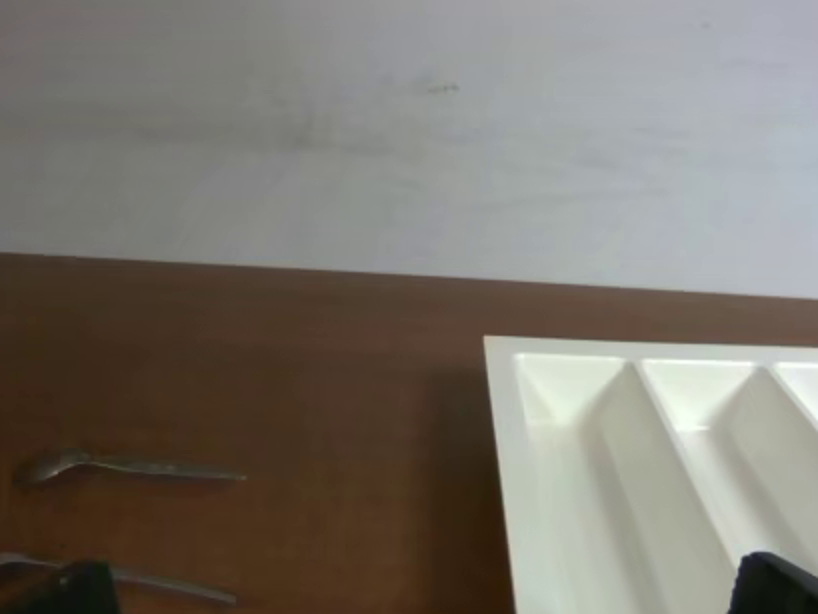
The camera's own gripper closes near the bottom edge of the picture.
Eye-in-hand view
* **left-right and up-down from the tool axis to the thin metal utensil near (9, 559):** Left 203 mm, down 150 mm
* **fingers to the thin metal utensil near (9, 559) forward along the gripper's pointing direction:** 166 mm
